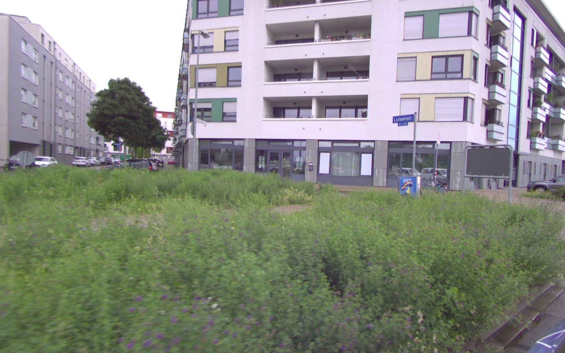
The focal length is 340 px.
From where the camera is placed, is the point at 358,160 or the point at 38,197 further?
the point at 358,160

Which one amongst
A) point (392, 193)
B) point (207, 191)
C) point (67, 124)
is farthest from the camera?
point (67, 124)

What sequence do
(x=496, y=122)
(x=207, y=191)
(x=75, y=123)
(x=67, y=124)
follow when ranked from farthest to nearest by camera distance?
1. (x=75, y=123)
2. (x=67, y=124)
3. (x=496, y=122)
4. (x=207, y=191)

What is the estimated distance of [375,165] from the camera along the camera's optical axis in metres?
24.9

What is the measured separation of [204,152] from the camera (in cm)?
3277

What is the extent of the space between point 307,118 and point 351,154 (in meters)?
5.69

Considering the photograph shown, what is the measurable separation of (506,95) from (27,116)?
50607 millimetres

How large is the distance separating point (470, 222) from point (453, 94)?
70.8ft

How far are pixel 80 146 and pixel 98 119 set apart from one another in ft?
151

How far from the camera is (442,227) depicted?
538 cm

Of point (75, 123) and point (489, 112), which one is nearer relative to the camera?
point (489, 112)

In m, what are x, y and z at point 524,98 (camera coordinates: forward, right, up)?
(31.10, 21.90, 6.82)

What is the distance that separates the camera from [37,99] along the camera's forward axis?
43.7 meters

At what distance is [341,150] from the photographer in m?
25.7

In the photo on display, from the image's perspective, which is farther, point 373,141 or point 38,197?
point 373,141

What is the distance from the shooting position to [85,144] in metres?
70.2

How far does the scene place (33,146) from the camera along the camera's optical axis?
44243 millimetres

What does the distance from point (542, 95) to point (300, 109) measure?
82.7ft

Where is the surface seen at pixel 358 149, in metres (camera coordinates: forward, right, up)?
(25.34, 5.64, 1.90)

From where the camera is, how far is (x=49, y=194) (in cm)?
919

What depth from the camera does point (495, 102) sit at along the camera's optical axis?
26.3 metres

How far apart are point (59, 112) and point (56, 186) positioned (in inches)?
2074

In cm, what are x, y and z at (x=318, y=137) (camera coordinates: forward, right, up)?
(2587, 275, 288)
